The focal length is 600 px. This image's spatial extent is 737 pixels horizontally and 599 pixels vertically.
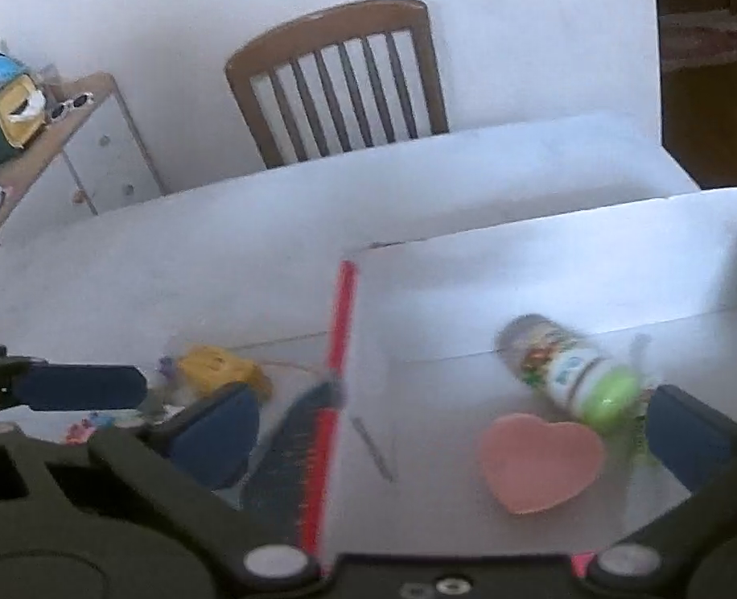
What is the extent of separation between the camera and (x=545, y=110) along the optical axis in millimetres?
1316

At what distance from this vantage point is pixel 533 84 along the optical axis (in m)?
1.272

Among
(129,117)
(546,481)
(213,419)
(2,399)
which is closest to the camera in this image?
(213,419)

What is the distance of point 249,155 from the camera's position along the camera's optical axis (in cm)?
141.8

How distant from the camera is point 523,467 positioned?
1.083 feet

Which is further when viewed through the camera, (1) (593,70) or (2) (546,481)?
(1) (593,70)

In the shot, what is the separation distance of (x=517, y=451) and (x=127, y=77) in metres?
1.306

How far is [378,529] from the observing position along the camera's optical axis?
0.328 metres

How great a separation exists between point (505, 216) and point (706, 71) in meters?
2.177

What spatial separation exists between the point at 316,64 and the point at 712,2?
2.368 m

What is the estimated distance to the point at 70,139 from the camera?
109.7 centimetres

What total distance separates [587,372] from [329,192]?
15.60 inches

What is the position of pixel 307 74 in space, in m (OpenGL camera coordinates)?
(-0.145, 0.493, -1.259)

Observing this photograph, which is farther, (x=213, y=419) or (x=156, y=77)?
(x=156, y=77)

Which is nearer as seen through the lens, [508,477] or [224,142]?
[508,477]

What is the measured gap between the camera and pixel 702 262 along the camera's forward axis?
13.98 inches

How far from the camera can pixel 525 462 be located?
332 millimetres

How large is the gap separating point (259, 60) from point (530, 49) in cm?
59.7

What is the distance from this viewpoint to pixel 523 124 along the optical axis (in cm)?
64.3

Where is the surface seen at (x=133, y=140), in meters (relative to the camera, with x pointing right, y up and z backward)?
(-0.586, 0.373, -1.356)

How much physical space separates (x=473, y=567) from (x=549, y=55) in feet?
4.440

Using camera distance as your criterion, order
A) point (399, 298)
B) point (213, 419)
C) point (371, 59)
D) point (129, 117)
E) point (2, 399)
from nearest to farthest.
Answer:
1. point (213, 419)
2. point (2, 399)
3. point (399, 298)
4. point (371, 59)
5. point (129, 117)

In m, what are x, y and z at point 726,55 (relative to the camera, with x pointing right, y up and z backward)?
(1.543, 1.057, -2.116)
